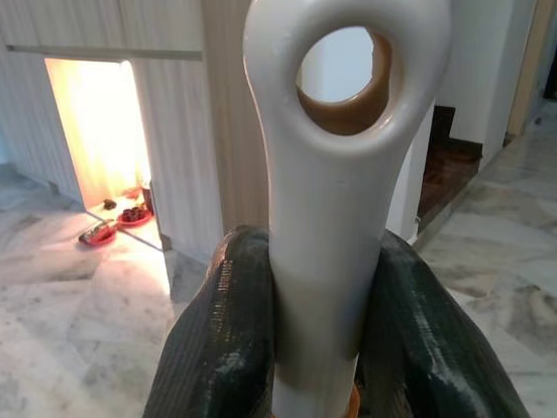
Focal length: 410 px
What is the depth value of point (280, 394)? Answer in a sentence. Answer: Point (280, 394) has a depth from the camera of 9.2 centimetres.
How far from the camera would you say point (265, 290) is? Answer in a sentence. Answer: Point (265, 290) is at a depth of 7.0 centimetres.
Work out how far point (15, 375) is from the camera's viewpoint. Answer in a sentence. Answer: The z-distance from the camera to point (15, 375) is 108.0 centimetres.
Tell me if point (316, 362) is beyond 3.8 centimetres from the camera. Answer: yes
